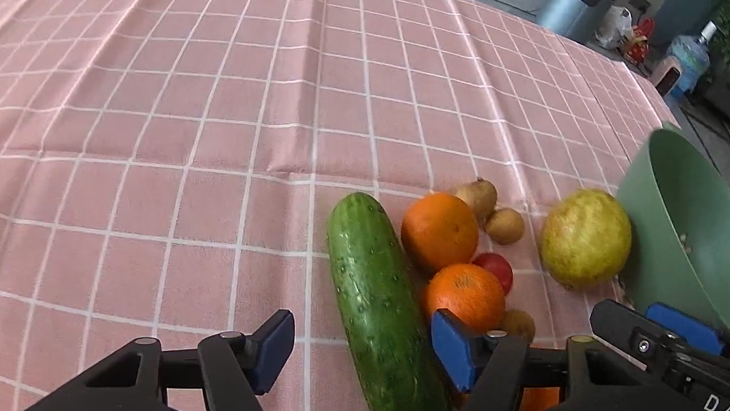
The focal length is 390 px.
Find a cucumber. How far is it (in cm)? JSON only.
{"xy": [396, 366], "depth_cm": 15.6}
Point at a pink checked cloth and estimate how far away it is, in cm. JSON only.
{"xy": [158, 128], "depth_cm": 22.4}
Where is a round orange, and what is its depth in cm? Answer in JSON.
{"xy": [469, 291], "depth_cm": 17.4}
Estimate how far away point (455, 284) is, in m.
0.178
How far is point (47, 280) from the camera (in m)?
0.158
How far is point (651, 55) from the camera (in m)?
1.761
